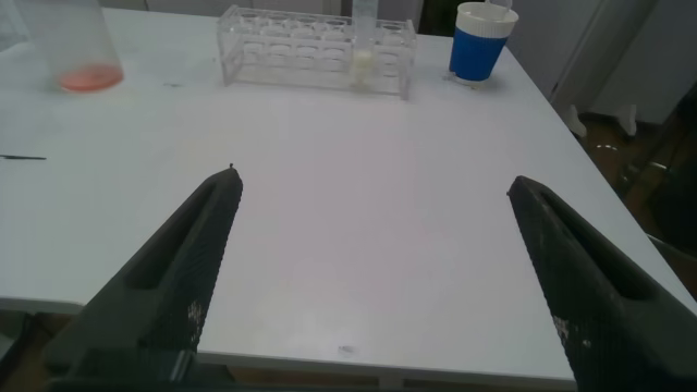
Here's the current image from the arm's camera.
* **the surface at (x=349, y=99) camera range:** 0.4 m.
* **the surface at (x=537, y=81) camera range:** 1.5 m.
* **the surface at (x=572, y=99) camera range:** 1.6 m.
